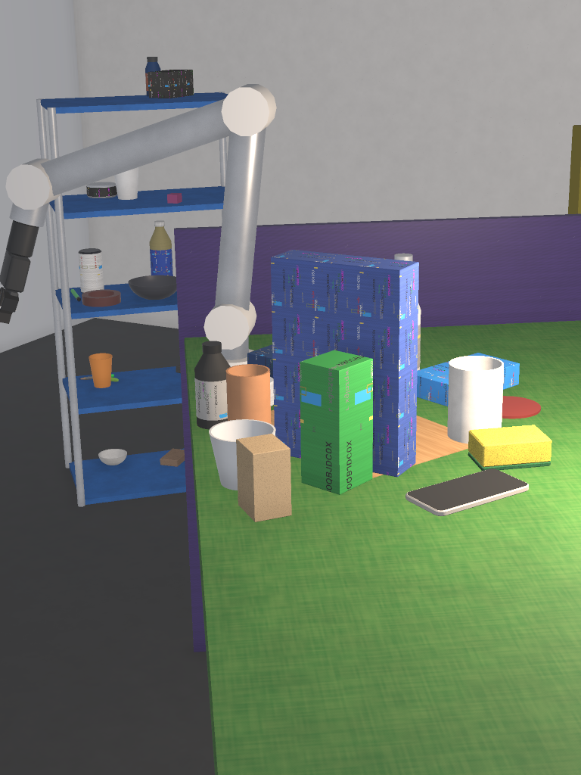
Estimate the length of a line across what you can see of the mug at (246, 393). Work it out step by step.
Actual span ≈ 6.3 cm
Edge pixels: (227, 393), (269, 393)
Apparent span = 269 − 227 = 42 px
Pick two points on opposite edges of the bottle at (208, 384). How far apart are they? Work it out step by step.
Actual span ≈ 4.7 cm
Edge pixels: (195, 384), (225, 384)
Apparent span = 225 − 195 = 30 px
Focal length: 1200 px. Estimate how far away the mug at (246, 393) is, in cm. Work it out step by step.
Depth = focal length × actual span ÷ apparent span = 1200 × 6.3 ÷ 42 = 180.0 cm
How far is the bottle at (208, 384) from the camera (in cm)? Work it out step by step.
Depth = focal length × actual span ÷ apparent span = 1200 × 4.7 ÷ 30 = 188.0 cm
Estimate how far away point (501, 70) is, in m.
4.217
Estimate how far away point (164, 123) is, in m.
2.024
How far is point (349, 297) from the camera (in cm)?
163.0
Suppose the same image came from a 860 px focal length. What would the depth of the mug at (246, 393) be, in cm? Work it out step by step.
Depth = focal length × actual span ÷ apparent span = 860 × 6.3 ÷ 42 = 129.0 cm
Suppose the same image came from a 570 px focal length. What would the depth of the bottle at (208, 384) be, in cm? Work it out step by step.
Depth = focal length × actual span ÷ apparent span = 570 × 4.7 ÷ 30 = 89.3 cm
